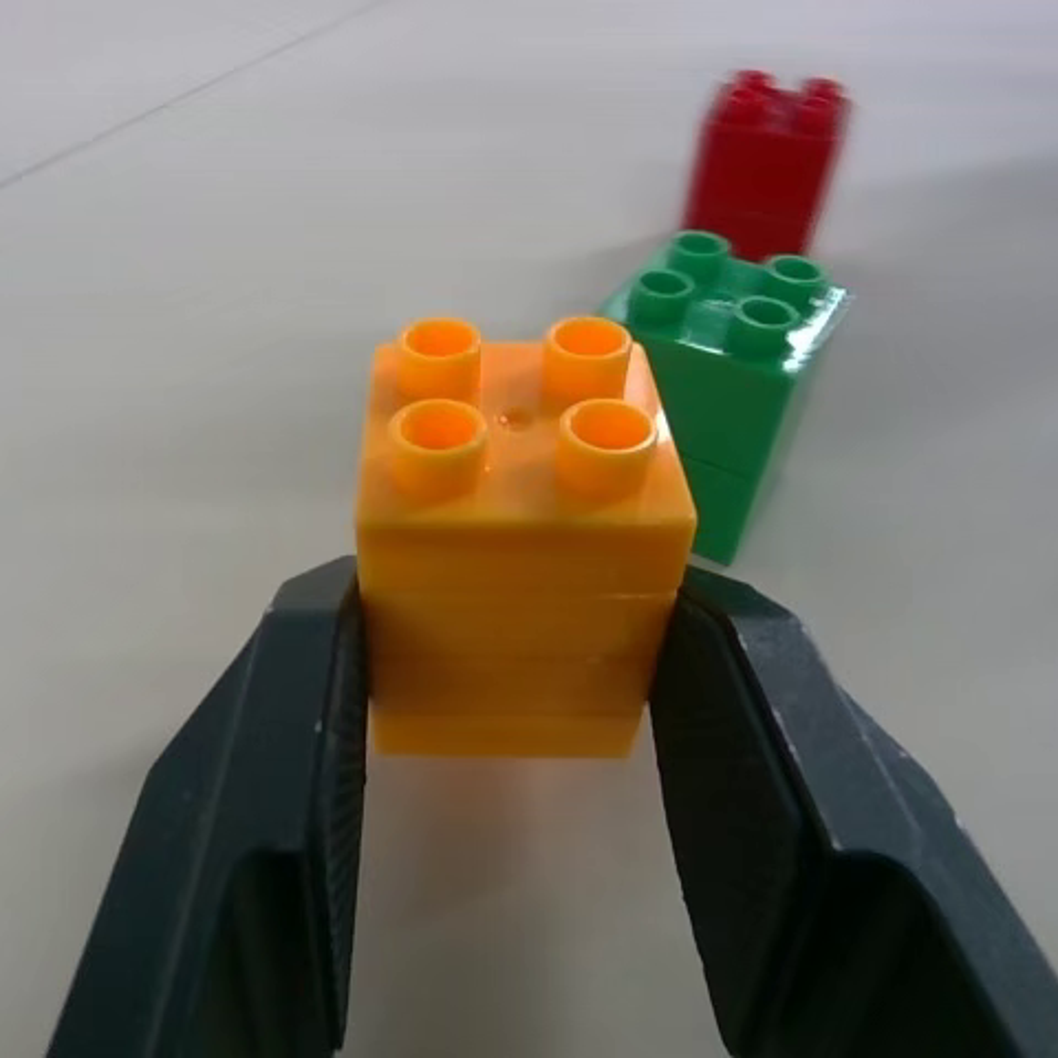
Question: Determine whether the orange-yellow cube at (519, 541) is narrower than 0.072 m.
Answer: Yes

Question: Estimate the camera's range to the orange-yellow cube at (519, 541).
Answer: 8.2 cm

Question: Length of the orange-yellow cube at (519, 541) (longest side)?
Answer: 4.9 cm

